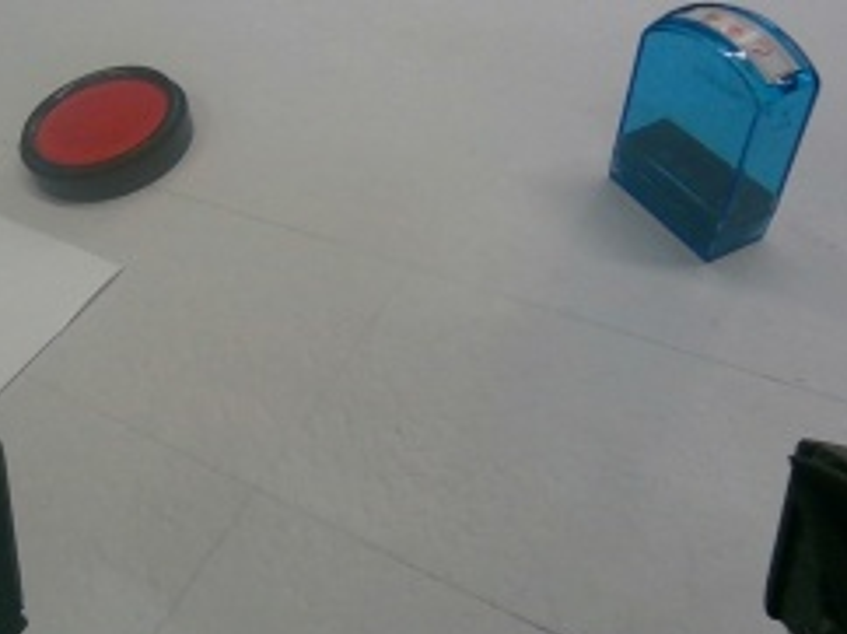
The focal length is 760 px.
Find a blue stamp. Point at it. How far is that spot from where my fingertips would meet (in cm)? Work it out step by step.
Where the fingertips would meet: at (380, 463), depth: about 11.2 cm
Blue stamp: at (712, 134), depth: about 20.8 cm
Ahead = object depth - fingertip depth = 20.8 - 11.2 = 9.6 cm
Right of the fingertips: about 9.9 cm
Down from the fingertips: about -8.5 cm
Straight-line distance = sqrt(ahead^2 + right^2 + down^2) = sqrt(9.6^2 + 9.9^2 + (-8.5)^2) = 16.2 cm
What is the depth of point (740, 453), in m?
0.194
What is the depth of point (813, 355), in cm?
20.7
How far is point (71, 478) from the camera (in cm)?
22.3
